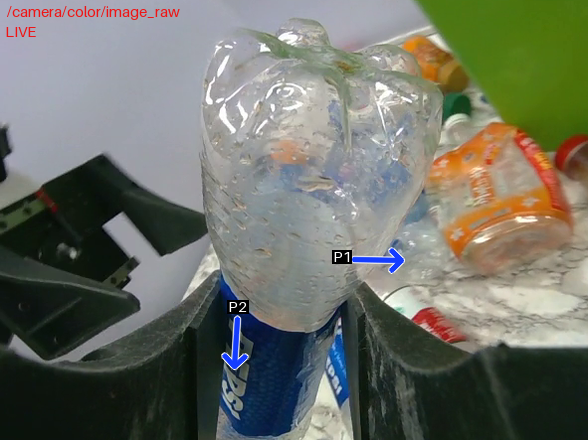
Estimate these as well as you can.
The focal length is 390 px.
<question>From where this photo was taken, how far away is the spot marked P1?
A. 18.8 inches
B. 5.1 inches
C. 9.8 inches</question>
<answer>A</answer>
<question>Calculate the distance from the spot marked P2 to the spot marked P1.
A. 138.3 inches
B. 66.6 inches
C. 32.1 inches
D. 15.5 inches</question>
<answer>D</answer>
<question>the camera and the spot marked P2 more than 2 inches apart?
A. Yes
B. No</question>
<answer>A</answer>
